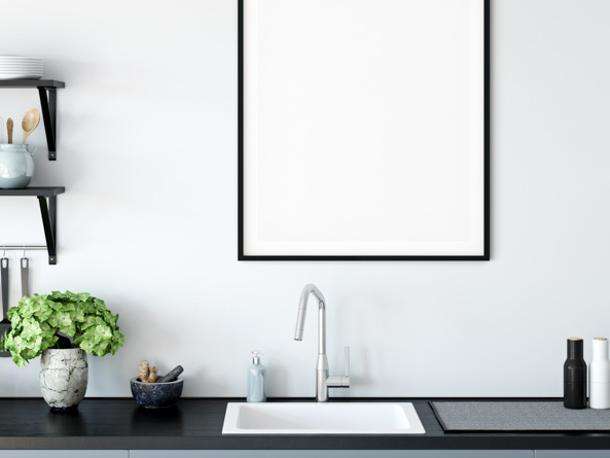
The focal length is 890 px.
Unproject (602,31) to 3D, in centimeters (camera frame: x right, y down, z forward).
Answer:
(94, -62, 282)

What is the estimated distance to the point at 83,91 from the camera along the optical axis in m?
2.81

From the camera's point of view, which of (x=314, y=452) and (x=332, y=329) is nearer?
(x=314, y=452)

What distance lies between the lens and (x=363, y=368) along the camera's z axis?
2.88 m

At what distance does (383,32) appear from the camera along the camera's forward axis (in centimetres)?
281

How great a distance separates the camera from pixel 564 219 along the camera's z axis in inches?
113

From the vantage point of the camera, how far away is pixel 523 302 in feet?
9.43

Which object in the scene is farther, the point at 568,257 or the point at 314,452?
the point at 568,257

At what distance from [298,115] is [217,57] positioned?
317mm

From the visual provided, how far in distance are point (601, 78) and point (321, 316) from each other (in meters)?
1.16

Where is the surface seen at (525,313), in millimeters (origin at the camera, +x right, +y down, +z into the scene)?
(702, 269, 2877)

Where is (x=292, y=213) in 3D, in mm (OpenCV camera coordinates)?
(-39, -49, 2838)

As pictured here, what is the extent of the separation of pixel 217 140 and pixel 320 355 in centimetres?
75

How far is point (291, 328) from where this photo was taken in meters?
2.88

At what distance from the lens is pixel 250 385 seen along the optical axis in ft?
9.14

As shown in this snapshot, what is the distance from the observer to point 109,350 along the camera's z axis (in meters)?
2.69

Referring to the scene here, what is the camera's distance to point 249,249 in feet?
9.33

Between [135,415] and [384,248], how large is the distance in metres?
0.92

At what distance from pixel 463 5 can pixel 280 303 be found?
1.10m

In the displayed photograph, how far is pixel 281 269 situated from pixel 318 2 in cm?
85

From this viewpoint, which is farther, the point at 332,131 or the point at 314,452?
the point at 332,131
